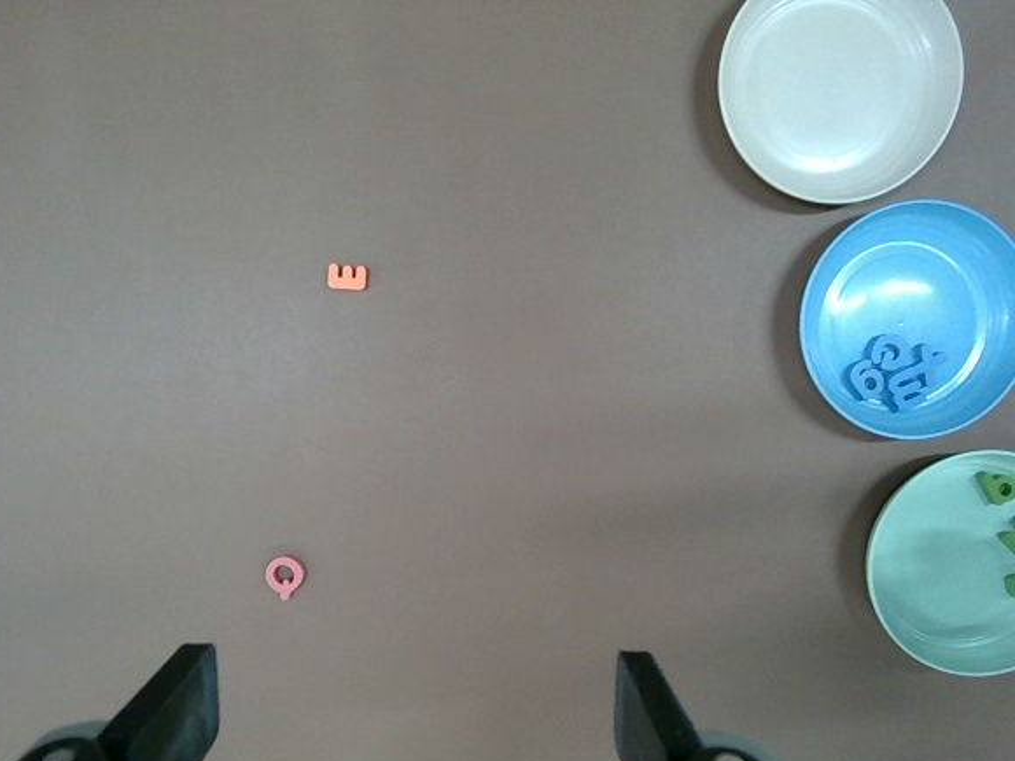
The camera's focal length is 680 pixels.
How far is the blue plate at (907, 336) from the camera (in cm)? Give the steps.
Real size: about 19.7 cm
Edges: (907, 202), (907, 438)
Size in the image = 438 - 202 = 236 px
Depth = focal length * real size / size in the image = 680 * 19.7 / 236 = 56.8 cm
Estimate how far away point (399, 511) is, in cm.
59.8
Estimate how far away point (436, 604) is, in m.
0.605
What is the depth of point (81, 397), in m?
0.589
